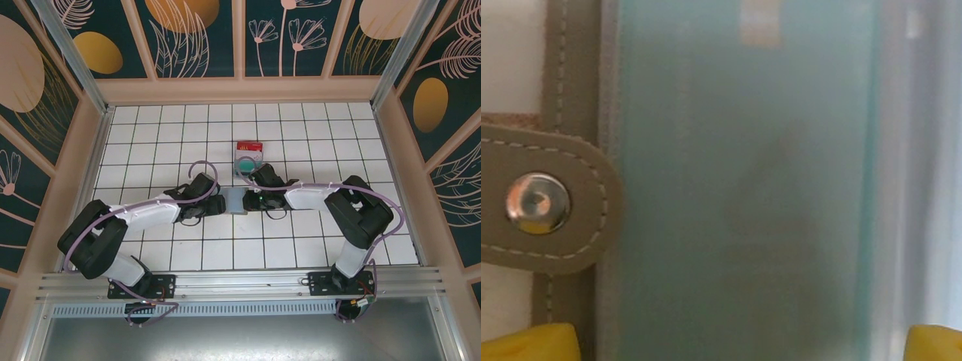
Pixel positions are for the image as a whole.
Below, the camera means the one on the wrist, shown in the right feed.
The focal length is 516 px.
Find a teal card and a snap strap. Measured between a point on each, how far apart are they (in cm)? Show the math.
Teal card: at (737, 173), depth ≈ 10.3 cm
Snap strap: at (517, 204), depth ≈ 8.7 cm
Gap across the image ≈ 3.8 cm
Depth gap = 10.3 − 8.7 = 1.6 cm
Total distance = √(gap across the image² + depth gap²) = √(3.8² + 1.6²) = 4.1 cm
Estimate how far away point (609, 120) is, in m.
0.098
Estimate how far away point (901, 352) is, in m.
0.113
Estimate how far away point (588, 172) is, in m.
0.089
